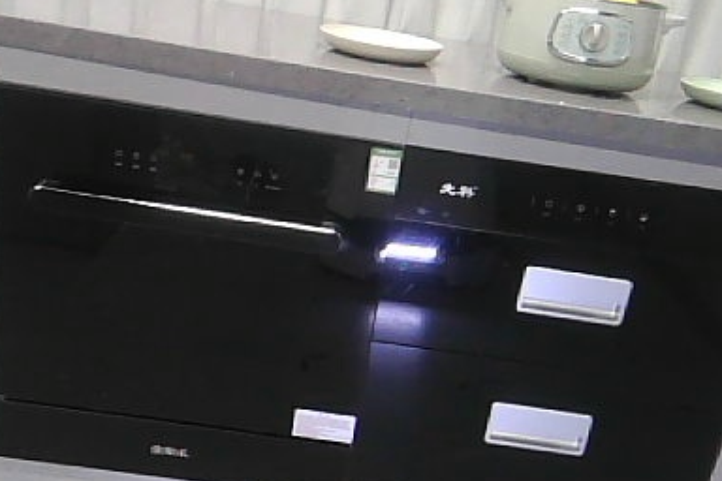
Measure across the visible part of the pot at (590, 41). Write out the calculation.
Physical span ≈ 22.9 cm
Opposite edges: (501, 29), (657, 51)
Span in pixels = √((657 − 501)² + (51 − 29)²) = 158 px
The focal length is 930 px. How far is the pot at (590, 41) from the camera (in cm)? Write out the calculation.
Depth = focal length × physical span / span in pixels = 930 × 22.9 / 158 = 134.8 cm
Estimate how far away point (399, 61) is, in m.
1.369
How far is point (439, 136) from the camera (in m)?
1.295
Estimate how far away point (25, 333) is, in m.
1.477
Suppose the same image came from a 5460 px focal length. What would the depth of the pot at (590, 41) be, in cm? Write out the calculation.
Depth = focal length × physical span / span in pixels = 5460 × 22.9 / 158 = 791.4 cm
